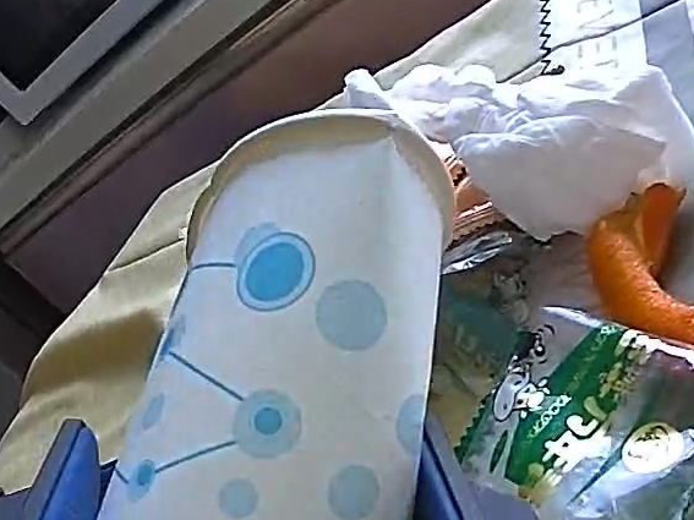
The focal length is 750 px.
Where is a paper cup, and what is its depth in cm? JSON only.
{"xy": [253, 516], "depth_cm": 9.8}
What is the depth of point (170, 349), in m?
0.12
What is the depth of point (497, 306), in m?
0.23
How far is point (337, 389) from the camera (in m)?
0.11
